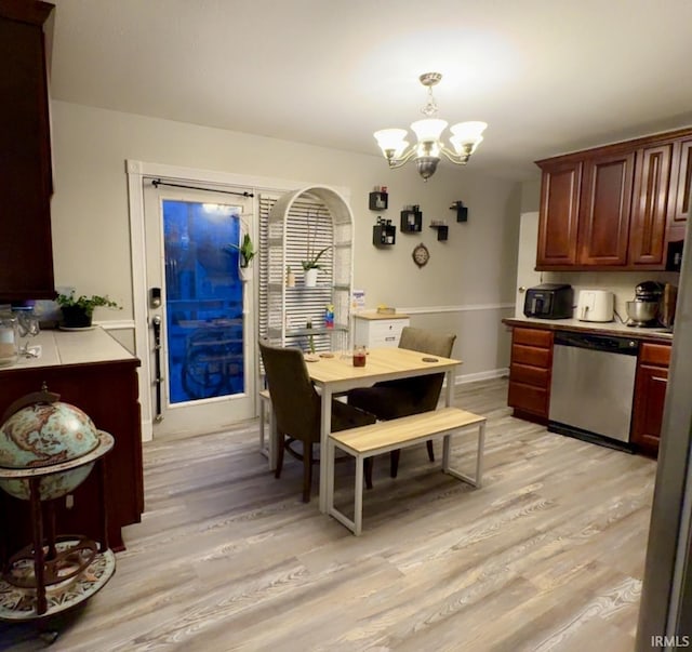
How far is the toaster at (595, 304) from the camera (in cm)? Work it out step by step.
Opposite edges: (576, 306), (615, 306)
Real size ≈ 35.9 cm
Size in the image = 615 - 576 = 39 px
Focal length ≈ 450 px
Distance from the camera = focal length × real size / size in the image = 450 × 35.9 / 39 = 414.2 cm
